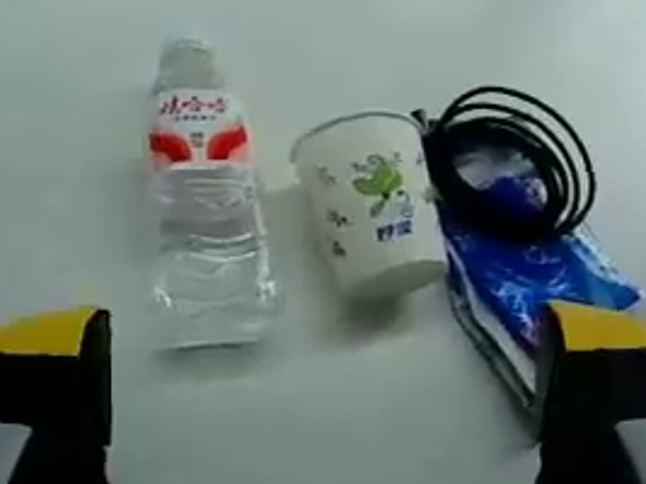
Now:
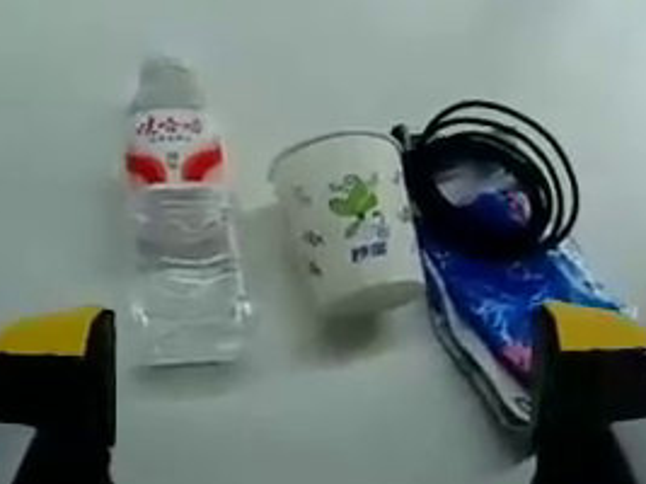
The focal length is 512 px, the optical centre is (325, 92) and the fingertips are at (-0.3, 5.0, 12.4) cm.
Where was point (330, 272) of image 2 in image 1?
[354, 252]
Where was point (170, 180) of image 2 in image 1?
[195, 158]
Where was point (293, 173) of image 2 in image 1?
[316, 154]
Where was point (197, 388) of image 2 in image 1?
[221, 369]
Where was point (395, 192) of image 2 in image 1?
[418, 173]
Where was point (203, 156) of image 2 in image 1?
[227, 136]
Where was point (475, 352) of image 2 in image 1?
[495, 333]
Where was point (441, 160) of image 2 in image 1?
[460, 145]
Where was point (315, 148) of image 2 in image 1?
[338, 129]
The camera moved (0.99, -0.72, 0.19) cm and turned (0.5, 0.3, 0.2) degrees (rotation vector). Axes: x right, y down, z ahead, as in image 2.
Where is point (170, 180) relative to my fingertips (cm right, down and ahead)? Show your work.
Match in image 1: (195, 158)
Lens distortion: too large to triangulate
Depth ≈ 21.2 cm
Right of the camera ≈ -6.7 cm
Down from the camera ≈ 3.8 cm
From the fingertips = (right, down, depth) − fingertips = (-6.7, 3.8, 21.2) − (-0.3, 5.0, 12.4) = (-6.4, -1.2, 8.8) cm
If I closed now, would that point be between the fingertips? no
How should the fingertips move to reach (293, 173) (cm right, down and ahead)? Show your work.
Match in image 1: (316, 154)
Lens distortion: small
Without the rotation = (316, 154) rotated by (-0.5, -0.3, -0.2) degrees = (314, 159)
Disparity in x = 314 − 293 = 21 px
Pixels from centre = 314 − 325 = -11 px
Depth = (focal length × move right − pixels from centre × move ahead) ÷ disparity = (512 × 0.99 − (-11) × 0.19) ÷ 21 = (506.88 − (-2.09)) ÷ 21 = 508.97 ÷ 21 = 24.2 cm
Right of the camera = (x − centre x) × depth ÷ focal length = (293 − 325) × 24.2 ÷ 512 = -1.5 cm
Down from the camera = (y − centre y) × depth ÷ focal length = (173 − 92) × 24.2 ÷ 512 = 3.8 cm
From the fingertips = (right, down, depth) − fingertips = (-1.5, 3.8, 24.2) − (-0.3, 5.0, 12.4) = (-1.2, -1.2, 11.8) cm
If I closed now, would that point be between the fingertips? no
